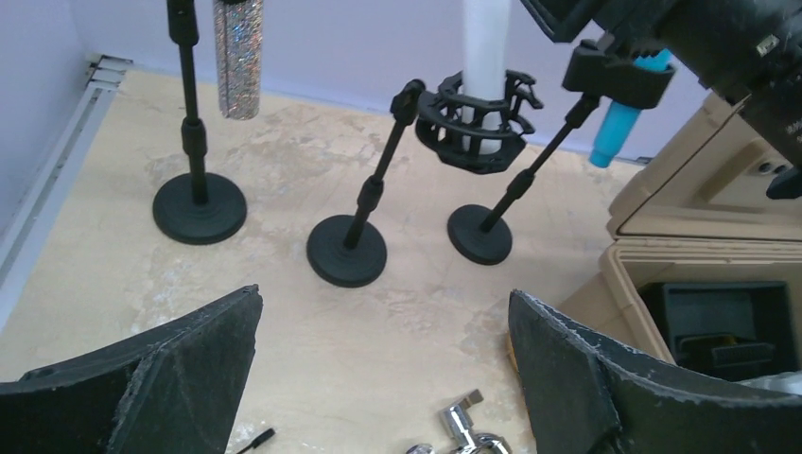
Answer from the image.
Prompt: Someone facing the camera is told to glance toward the black stand at column 199, row 202. With 12 o'clock straight ahead, should they glance nearer 9 o'clock or 3 o'clock?
Response: 3 o'clock.

Prompt: As a diptych made by cutting this image in two, which panel shows the part of the black stand at column 199, row 202, right or left?
Response: Left.

Prompt: Scanning this image right to left, as in Arabic, would you reach the silver microphone after or before the centre?
Response: After.

Prompt: To close up the packing gap between the gripper and the silver microphone, which direction should the silver microphone be pushed, as seen from the camera, right or left?
Response: Right.

